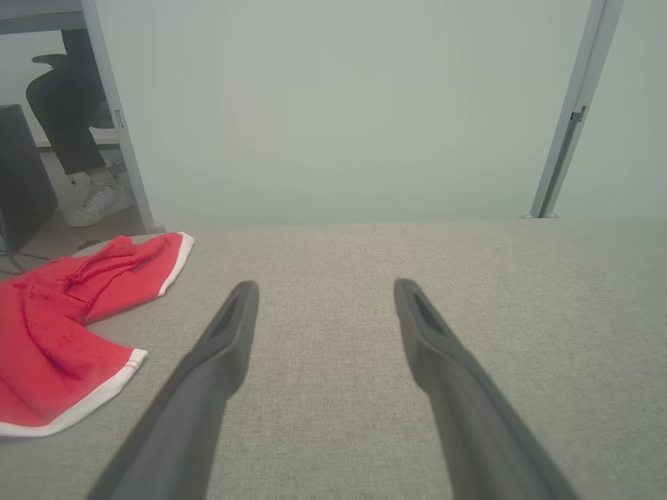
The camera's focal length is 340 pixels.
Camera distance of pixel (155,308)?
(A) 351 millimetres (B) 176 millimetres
A
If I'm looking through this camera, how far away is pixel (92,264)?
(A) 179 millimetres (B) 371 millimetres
B
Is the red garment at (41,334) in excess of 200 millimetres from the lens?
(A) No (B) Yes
B
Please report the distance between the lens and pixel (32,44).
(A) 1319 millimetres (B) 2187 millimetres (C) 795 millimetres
B
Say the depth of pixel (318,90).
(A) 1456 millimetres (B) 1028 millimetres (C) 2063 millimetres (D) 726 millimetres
D
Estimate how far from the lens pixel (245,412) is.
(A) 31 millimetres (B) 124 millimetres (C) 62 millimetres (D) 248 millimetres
D
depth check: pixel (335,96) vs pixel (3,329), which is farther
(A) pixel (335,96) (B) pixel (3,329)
A
